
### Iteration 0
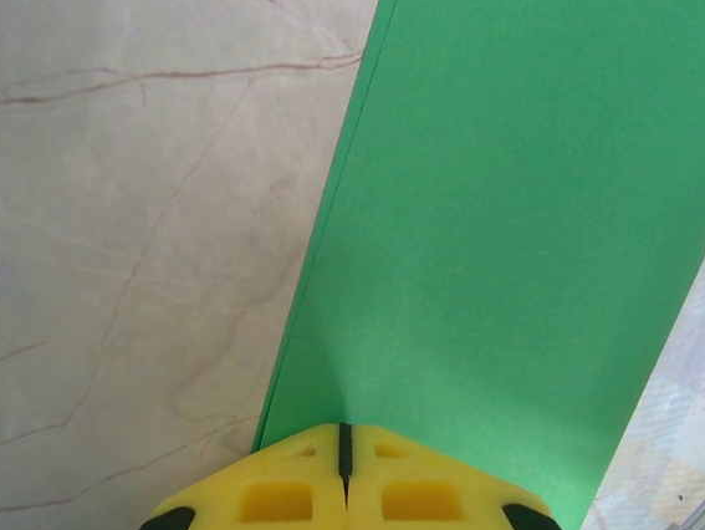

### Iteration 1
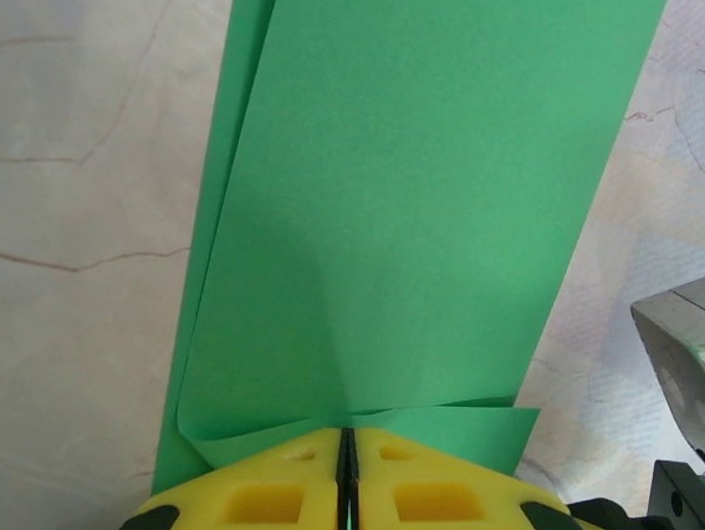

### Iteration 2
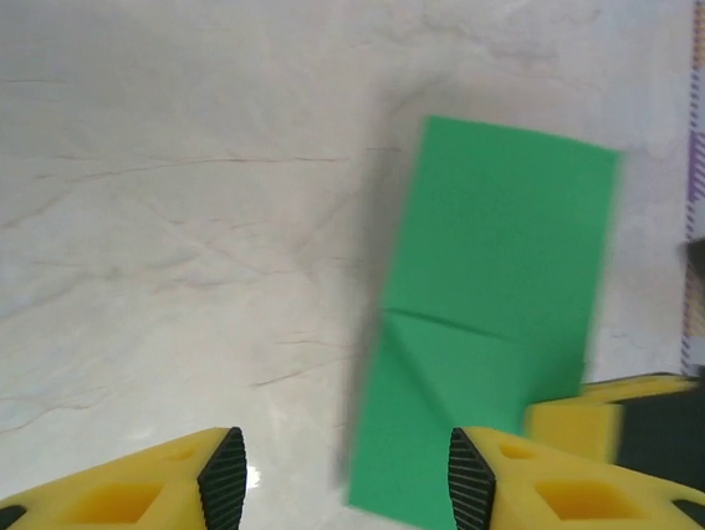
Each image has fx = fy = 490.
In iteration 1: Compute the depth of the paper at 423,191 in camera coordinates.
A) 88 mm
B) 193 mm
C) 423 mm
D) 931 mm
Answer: A
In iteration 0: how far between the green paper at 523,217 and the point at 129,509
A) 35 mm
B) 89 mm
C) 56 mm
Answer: B

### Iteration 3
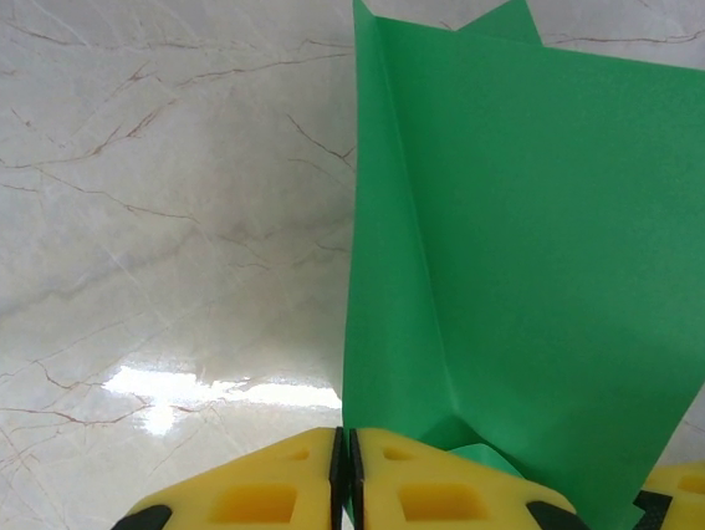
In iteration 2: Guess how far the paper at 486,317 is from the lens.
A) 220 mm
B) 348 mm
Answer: A
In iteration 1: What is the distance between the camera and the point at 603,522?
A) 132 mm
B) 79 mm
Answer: A
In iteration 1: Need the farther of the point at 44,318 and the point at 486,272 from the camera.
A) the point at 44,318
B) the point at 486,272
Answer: B
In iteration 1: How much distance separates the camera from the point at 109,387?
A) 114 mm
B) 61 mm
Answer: B
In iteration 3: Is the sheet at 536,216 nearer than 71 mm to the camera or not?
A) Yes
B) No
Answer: B
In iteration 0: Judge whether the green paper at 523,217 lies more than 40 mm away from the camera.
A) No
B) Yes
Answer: B
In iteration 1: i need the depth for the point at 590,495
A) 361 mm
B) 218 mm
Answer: B
